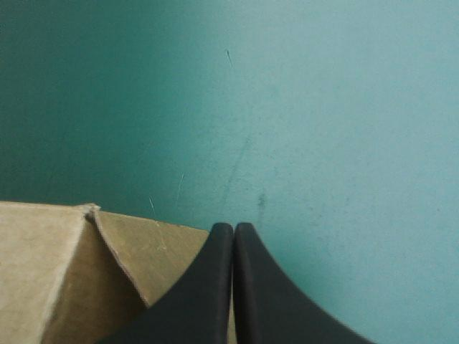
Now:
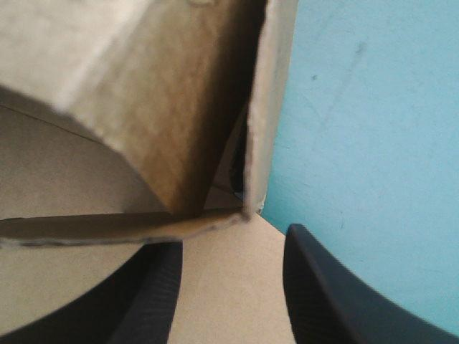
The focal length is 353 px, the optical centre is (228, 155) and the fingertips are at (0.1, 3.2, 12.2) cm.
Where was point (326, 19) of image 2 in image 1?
[227, 184]
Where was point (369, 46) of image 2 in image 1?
[267, 196]
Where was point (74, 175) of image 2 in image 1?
out of view
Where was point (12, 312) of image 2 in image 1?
out of view
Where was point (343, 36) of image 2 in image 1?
[245, 193]
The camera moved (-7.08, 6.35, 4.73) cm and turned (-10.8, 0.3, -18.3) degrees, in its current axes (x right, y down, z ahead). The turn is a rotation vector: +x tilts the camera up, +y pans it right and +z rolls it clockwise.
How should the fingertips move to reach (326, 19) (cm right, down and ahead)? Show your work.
Same point in image 1: (227, 184)
Lens distortion: small
Corrected for the turn = (227, 184) rotated by (10.8, -0.3, 18.3) degrees = (227, 116)
Disparity in x = 227 - 326 = -99 px
Pixels from centre = 227 - 228 = -1 px
Depth = (focal length * move right - pixels from centre * move ahead) / disparity = (353 * (-7.08) - (-1) * 4.73) / (-99) = (-2499.24 - (-4.73)) / (-99) = -2494.51 / (-99) = 25.2 cm
Right of the camera ≈ 6.9 cm
Down from the camera ≈ -9.6 cm
From the fingertips = (right, down, depth) - fingertips = (6.9, -9.6, 25.2) - (0.1, 3.2, 12.2) = (6.8, -12.8, 13.0) cm
Between the fingers? no
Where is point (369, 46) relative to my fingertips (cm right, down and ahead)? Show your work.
Same point in image 1: (267, 196)
Lens distortion: small
Corrected for the turn = (267, 196) rotated by (10.8, -0.3, 18.3) degrees = (261, 140)
Disparity in x = 261 - 369 = -108 px
Pixels from centre = 261 - 228 = 33 px
Depth = (focal length * move right - pixels from centre * move ahead) / disparity = (353 * (-7.08) - 33 * 4.73) / (-108) = (-2499.24 - 156.09) / (-108) = -2655.33 / (-108) = 24.6 cm
Right of the camera ≈ 9.7 cm
Down from the camera ≈ -7.5 cm
From the fingertips = (right, down, depth) - fingertips = (9.7, -7.5, 24.6) - (0.1, 3.2, 12.2) = (9.6, -10.7, 12.4) cm
Between the fingers? no
